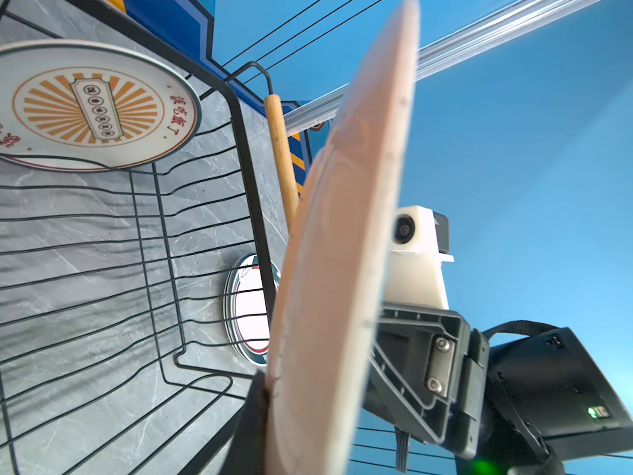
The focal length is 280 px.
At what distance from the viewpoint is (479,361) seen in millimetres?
183

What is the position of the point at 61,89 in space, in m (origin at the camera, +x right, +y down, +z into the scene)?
(-0.192, -0.105, 0.183)

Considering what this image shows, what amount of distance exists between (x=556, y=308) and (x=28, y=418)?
778 mm

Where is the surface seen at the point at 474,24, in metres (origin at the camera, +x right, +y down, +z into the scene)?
(0.320, -0.410, 0.615)

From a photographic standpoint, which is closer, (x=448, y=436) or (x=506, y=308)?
(x=448, y=436)

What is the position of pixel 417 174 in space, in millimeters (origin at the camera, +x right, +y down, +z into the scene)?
(227, -138, 683)

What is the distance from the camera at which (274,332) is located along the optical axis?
0.080 meters

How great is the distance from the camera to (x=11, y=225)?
21.2 centimetres

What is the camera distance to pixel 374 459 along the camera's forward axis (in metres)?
0.703

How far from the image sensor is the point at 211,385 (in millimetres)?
398

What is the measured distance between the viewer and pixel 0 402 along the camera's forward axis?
0.624 feet

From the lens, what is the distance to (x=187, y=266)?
391mm

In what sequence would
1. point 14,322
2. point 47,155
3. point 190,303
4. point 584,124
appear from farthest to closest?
1. point 584,124
2. point 190,303
3. point 47,155
4. point 14,322

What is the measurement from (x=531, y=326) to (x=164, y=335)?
0.375 meters

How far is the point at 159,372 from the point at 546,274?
26.87 inches

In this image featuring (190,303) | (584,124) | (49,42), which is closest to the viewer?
(49,42)

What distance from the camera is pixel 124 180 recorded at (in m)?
0.319

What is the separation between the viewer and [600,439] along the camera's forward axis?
203mm

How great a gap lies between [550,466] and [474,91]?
2.095ft

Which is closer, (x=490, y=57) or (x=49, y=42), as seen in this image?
(x=49, y=42)

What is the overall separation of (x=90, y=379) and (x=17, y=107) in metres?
0.237

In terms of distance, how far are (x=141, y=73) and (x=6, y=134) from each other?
0.408 ft

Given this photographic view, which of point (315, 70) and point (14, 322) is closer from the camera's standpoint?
point (14, 322)
